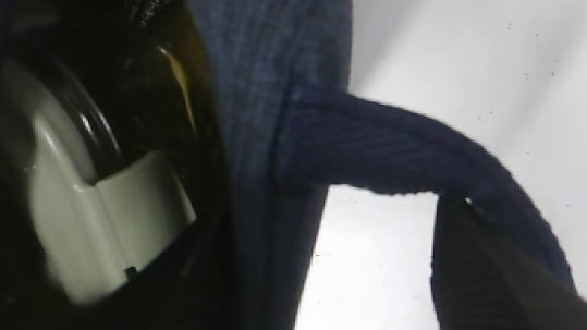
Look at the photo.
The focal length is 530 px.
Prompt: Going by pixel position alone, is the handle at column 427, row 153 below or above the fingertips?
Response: Above.

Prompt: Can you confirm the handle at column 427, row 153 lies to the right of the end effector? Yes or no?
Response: Yes.

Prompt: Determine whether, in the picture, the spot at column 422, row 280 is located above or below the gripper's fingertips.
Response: Below.

